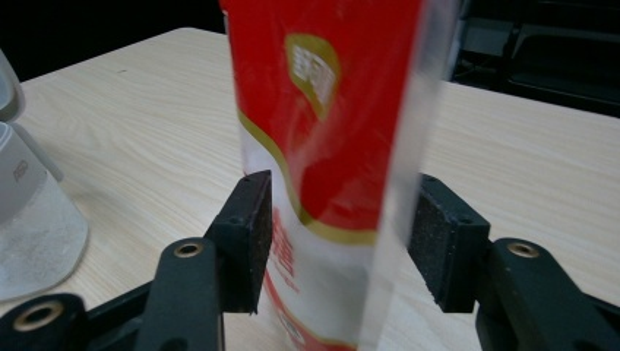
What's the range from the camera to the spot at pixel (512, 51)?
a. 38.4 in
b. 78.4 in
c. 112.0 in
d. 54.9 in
a
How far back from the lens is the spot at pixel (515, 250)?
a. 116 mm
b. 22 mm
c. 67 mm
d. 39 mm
c
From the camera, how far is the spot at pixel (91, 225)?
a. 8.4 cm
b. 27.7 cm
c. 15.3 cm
b
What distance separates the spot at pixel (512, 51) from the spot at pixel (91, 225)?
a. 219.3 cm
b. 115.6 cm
b
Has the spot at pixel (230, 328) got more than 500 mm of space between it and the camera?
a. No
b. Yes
a
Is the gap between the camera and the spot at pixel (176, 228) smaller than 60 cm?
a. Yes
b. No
a
